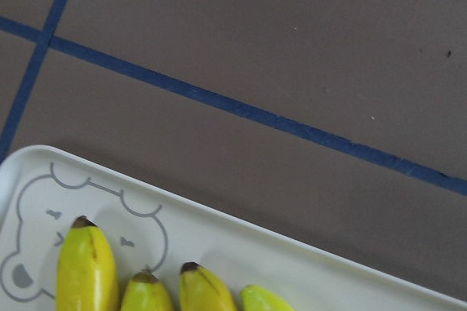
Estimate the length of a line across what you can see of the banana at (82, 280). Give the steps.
Physical span ~ 3.7 cm
Edge pixels: (56, 280), (117, 280)
Apparent span = 117 - 56 = 61 px
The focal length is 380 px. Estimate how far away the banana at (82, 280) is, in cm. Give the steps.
Distance = focal length * physical span / apparent span = 380 * 3.7 / 61 = 23.0 cm
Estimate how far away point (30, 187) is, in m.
0.275
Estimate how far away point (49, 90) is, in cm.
28.3
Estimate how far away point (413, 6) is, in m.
0.267
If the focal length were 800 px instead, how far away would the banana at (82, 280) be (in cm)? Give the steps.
Distance = focal length * physical span / apparent span = 800 * 3.7 / 61 = 48.5 cm
